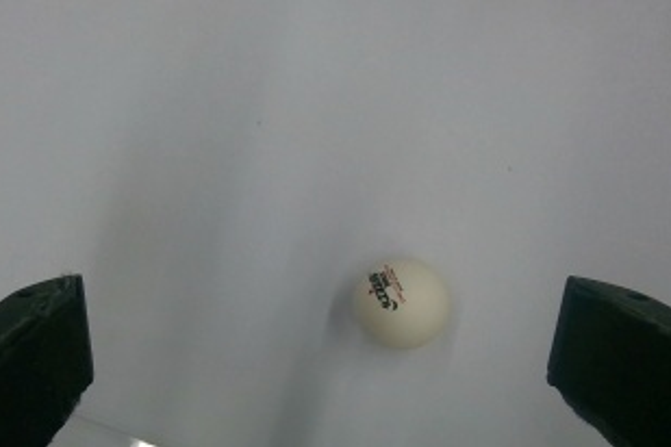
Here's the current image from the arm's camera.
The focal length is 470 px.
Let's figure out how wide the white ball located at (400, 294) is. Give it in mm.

37

